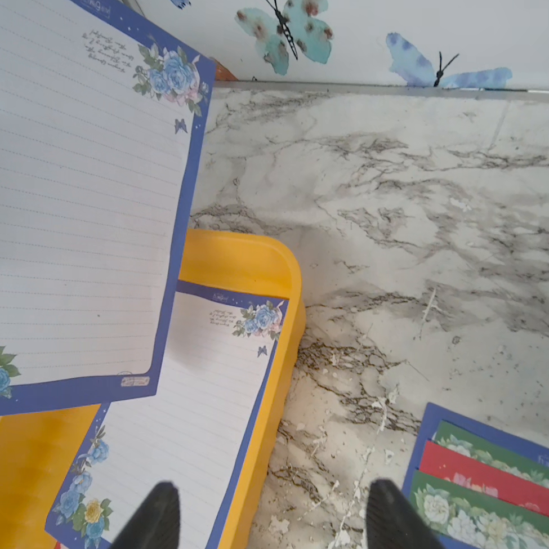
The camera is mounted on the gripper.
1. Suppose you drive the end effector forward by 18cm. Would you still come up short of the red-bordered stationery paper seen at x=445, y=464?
No.
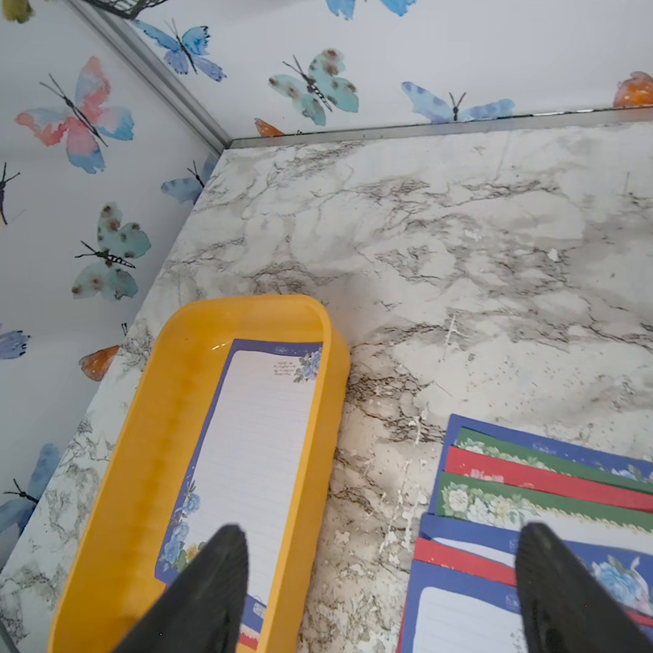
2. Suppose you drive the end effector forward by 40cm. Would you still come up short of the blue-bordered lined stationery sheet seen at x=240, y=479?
No.
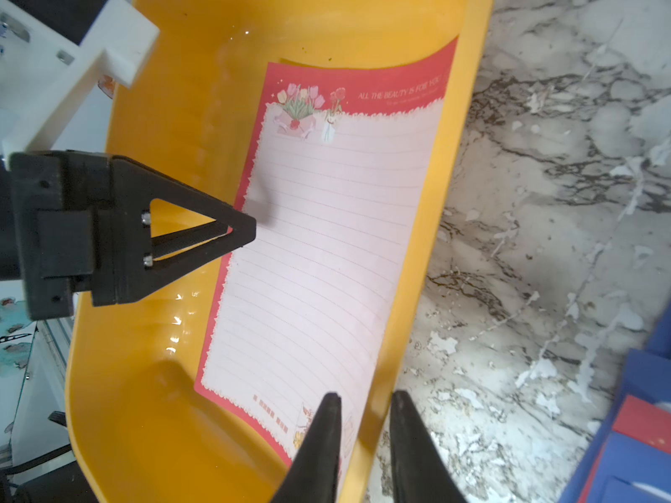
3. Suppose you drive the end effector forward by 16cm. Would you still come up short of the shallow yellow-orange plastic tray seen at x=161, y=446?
No.
